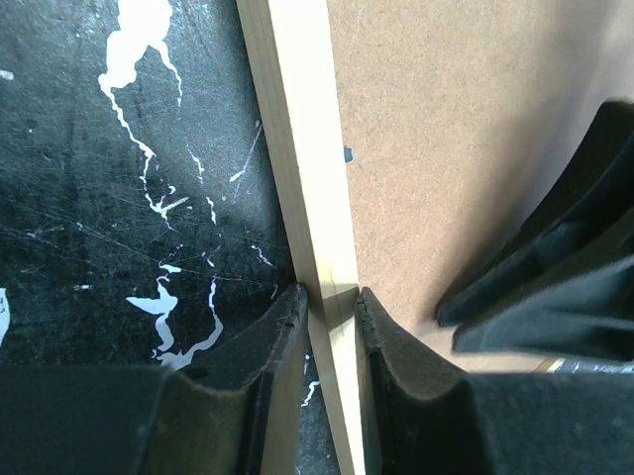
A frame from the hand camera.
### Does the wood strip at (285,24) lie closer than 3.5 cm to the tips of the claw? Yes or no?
No

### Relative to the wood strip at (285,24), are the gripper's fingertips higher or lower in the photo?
Lower

